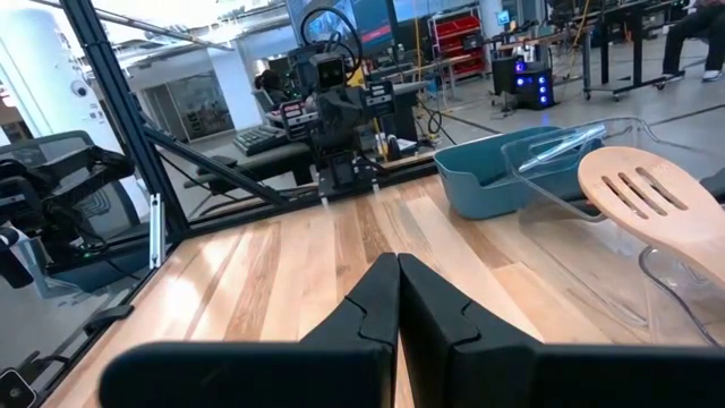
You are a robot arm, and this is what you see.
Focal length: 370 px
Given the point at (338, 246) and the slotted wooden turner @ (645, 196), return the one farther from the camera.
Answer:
the point at (338, 246)
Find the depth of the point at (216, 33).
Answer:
4.68 metres
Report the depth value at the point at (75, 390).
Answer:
0.39 metres
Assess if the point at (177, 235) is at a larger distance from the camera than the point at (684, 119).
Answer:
no
